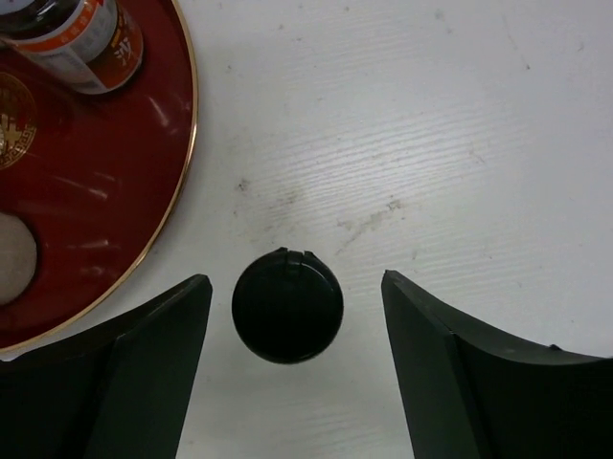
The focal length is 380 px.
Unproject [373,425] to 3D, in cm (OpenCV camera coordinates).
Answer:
(4.0, 11.9, 23.2)

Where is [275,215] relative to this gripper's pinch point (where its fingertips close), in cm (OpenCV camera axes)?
(-1.6, -3.0, 9.3)

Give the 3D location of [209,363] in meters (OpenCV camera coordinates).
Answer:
(-0.062, 0.083, 0.237)

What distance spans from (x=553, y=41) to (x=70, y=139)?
12.75 inches

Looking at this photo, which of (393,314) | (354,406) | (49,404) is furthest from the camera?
(354,406)

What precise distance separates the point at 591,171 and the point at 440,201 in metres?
0.10

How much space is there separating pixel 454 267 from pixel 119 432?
0.678 ft

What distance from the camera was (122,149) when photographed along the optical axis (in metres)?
0.24

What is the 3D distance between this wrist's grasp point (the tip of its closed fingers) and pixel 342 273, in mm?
93

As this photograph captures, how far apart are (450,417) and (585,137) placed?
0.24 m

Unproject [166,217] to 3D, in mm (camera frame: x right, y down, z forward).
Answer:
(-82, -9, 218)

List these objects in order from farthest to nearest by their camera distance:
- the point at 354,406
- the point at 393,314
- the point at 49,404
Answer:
1. the point at 354,406
2. the point at 393,314
3. the point at 49,404

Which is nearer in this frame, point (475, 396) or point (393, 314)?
point (475, 396)

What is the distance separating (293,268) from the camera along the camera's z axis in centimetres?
13.3

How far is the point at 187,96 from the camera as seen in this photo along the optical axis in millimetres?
240

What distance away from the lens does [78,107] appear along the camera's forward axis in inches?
9.73

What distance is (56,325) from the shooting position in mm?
220

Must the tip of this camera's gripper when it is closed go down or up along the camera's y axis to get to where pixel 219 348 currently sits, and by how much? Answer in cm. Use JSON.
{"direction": "down", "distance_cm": 5.4}

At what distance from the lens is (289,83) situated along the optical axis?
0.811 ft

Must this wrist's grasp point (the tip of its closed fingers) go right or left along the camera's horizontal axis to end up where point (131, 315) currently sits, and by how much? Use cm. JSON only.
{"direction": "left", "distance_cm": 4.2}

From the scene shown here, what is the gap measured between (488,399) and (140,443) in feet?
0.25

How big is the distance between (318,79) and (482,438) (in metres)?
0.23

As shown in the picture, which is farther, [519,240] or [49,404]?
[519,240]

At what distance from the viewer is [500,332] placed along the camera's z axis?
0.09 metres

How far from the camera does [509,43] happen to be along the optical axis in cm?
24.5

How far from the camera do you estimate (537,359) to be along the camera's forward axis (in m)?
0.06
